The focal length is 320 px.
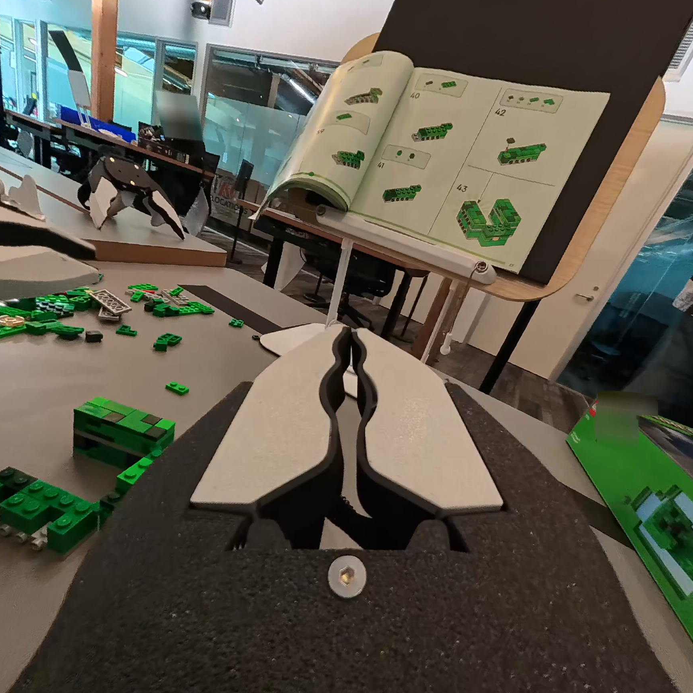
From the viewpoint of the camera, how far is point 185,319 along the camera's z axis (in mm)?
392

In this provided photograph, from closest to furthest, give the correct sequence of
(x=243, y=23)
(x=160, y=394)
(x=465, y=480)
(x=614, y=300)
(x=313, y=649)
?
1. (x=313, y=649)
2. (x=465, y=480)
3. (x=160, y=394)
4. (x=614, y=300)
5. (x=243, y=23)

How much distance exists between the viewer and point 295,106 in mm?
4347

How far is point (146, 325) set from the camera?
1.149ft

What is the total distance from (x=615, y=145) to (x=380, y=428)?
1.216ft

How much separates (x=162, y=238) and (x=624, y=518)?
2.522ft

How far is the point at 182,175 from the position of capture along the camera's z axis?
3043 millimetres

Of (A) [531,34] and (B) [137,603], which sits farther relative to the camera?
(A) [531,34]

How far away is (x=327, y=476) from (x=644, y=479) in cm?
34.6

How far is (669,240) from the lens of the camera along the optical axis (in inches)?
112.57

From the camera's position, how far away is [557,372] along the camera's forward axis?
3.272 metres

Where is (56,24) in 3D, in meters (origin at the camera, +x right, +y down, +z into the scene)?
(-4.458, -4.925, 5.141)

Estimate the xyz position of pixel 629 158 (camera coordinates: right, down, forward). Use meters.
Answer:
(0.250, -0.166, 0.287)

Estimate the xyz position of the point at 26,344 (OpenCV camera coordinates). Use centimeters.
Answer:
(-25.5, 0.0, 26.0)

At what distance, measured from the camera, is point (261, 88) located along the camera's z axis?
452.9 cm

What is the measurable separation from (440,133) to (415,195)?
69 mm

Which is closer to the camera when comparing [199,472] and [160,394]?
[199,472]

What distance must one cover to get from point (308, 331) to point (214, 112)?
6.037 metres

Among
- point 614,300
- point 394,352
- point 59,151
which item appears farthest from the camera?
point 59,151

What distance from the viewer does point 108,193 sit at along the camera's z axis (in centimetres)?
54.6

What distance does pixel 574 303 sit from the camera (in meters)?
3.141

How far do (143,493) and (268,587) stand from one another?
0.034 m

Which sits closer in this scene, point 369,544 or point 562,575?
point 562,575
